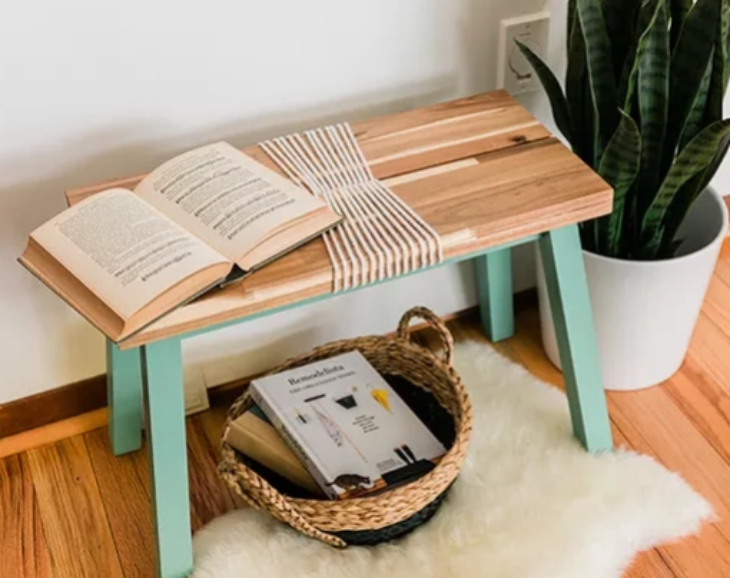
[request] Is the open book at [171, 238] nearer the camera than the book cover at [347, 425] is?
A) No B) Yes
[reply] B
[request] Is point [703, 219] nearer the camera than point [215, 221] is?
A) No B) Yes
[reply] A
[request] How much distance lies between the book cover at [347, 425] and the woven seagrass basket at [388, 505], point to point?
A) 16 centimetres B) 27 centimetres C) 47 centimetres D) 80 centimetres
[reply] A
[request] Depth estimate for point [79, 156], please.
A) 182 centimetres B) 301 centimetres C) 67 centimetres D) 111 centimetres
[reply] A
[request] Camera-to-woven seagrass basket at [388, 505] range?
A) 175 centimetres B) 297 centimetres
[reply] A
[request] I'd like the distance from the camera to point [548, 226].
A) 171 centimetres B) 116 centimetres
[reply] A
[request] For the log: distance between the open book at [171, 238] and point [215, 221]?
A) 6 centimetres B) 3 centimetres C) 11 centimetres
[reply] A
